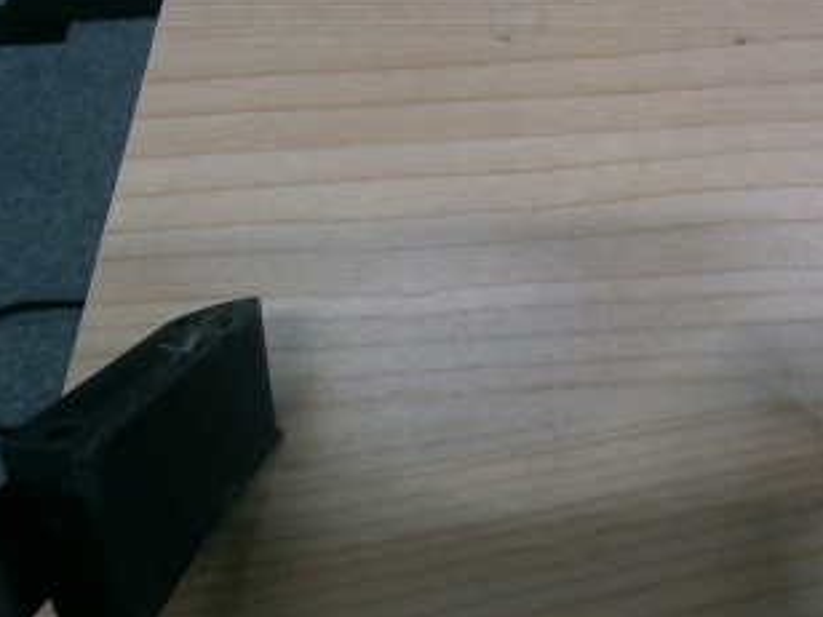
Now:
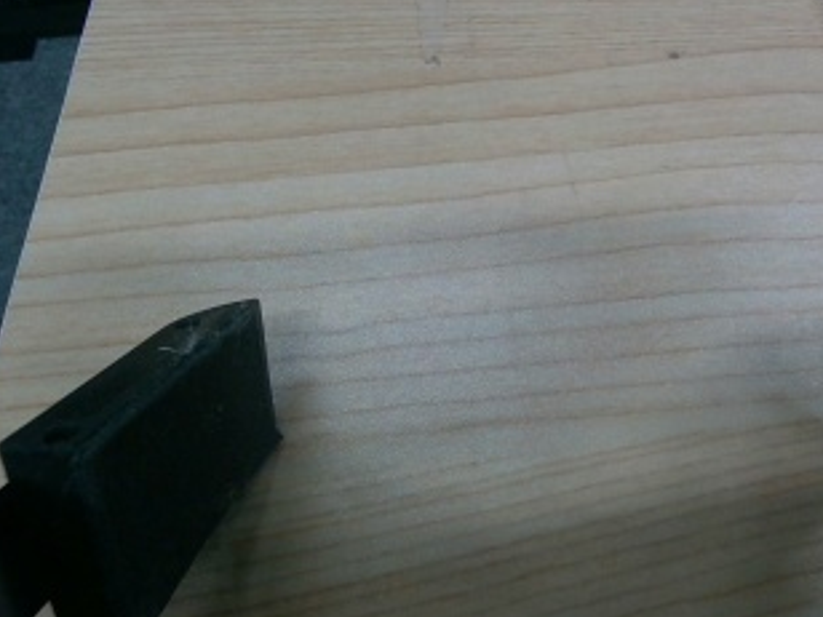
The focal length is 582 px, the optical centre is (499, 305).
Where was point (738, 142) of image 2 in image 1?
[805, 127]
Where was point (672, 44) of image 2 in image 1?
[738, 29]
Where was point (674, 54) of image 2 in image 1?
[741, 40]
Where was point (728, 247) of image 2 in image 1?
[795, 226]
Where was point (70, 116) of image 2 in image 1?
[153, 81]
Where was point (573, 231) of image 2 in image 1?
[643, 206]
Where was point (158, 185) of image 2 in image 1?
[239, 149]
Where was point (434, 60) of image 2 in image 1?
[504, 38]
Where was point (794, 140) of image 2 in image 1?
out of view
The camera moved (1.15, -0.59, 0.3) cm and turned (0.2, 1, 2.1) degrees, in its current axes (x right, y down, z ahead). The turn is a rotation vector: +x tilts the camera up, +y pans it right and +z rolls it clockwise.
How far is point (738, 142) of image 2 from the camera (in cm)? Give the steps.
Same point in image 1: (805, 127)
Lens distortion: small
With the camera's turn undone = (805, 127) rotated by (-0.2, -1, -2.1) degrees = (785, 120)
Parallax in x = 785 - 738 = 47 px
Pixels from centre = 785 - 499 = 286 px
Depth = (focal length * move right - pixels from centre * move ahead) / parallax = (582 * 1.15 - 286 * 0.3) / 47 = (669.3 - 85.8) / 47 = 583.5 / 47 = 12.4 cm
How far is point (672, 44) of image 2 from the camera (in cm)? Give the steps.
Same point in image 1: (738, 29)
Lens distortion: small
With the camera's turn undone = (738, 29) rotated by (-0.2, -1, -2.1) degrees = (716, 25)
Parallax in x = 716 - 672 = 44 px
Pixels from centre = 716 - 499 = 217 px
Depth = (focal length * move right - pixels from centre * move ahead) / parallax = (582 * 1.15 - 217 * 0.3) / 44 = (669.3 - 65.1) / 44 = 604.2 / 44 = 13.7 cm
